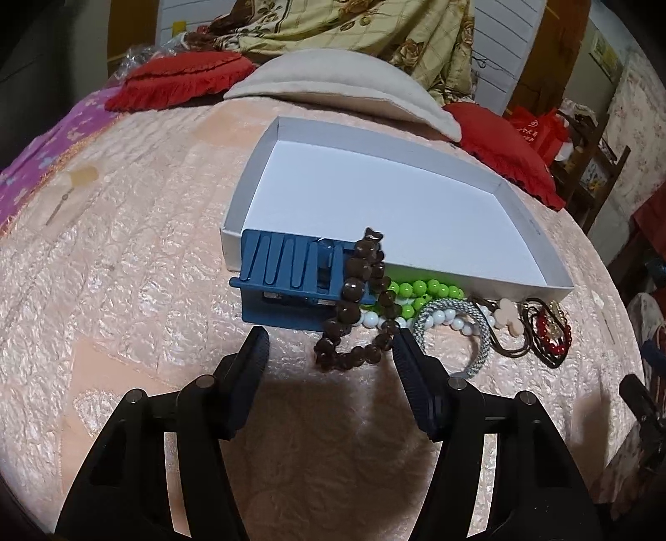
Should a rope on the shallow white box near (452,222) be pulled rightwards to centre it in the frame? Answer: no
After a pan to centre the shallow white box near (452,222) that stops halfway, on which side of centre does the shallow white box near (452,222) remain, left or right? Answer: right
